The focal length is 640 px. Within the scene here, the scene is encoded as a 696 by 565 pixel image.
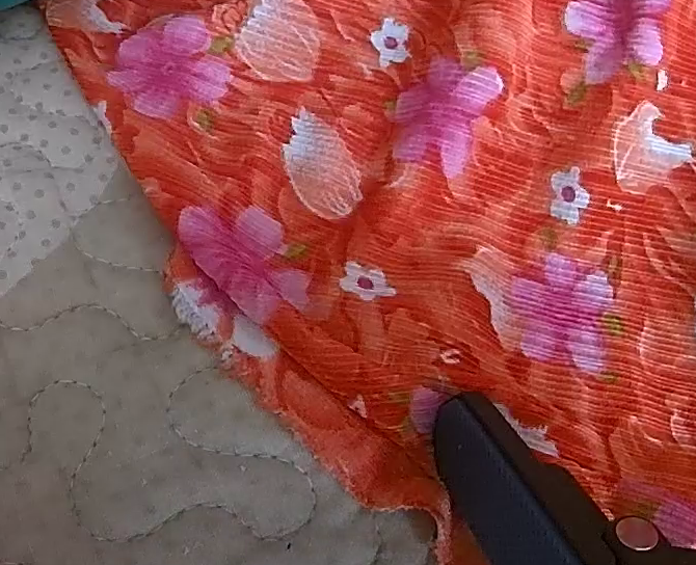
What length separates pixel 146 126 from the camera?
0.477 ft

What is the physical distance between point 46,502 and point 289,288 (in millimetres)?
66

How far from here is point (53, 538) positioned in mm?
103

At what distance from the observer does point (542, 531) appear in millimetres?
89

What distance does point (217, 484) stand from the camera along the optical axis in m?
0.12

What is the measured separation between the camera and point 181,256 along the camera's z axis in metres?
0.14

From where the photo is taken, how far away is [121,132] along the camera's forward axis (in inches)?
5.73

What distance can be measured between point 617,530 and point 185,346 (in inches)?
3.59

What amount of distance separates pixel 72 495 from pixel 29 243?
0.06 metres

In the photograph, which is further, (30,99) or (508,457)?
(30,99)

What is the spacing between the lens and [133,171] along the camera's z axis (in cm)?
14.3

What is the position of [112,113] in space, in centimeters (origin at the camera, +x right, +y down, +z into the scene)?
(-5.8, -4.2, 14.6)

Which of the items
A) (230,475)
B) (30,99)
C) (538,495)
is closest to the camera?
(538,495)

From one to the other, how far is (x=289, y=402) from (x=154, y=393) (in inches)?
1.08

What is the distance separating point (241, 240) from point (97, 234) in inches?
1.29

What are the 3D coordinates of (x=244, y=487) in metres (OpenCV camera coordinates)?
(-0.018, 0.040, 0.120)

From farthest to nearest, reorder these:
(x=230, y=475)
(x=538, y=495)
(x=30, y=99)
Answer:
(x=30, y=99), (x=230, y=475), (x=538, y=495)

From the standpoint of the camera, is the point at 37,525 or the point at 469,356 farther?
the point at 469,356

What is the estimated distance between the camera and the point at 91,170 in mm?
140

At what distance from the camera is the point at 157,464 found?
117mm

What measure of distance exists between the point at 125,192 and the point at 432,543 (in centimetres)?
10.5

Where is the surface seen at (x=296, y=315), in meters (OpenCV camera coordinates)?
(-0.011, 0.007, 0.134)
